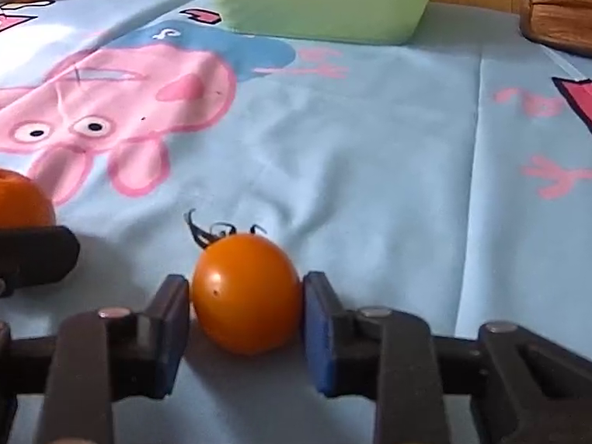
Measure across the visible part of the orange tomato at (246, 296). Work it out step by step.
Real span ≈ 2.9 cm
Opposite edges: (240, 230), (252, 356)
Span in pixels = √((252 − 240)² + (356 − 230)²) = 127 px
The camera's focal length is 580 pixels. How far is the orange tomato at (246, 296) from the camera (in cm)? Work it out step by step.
Distance = focal length × real span / span in pixels = 580 × 2.9 / 127 = 13.2 cm
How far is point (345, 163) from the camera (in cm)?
23.8
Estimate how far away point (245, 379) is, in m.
0.125
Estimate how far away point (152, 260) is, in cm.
18.1
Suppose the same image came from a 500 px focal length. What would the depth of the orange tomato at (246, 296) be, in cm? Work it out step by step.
Distance = focal length × real span / span in pixels = 500 × 2.9 / 127 = 11.4 cm
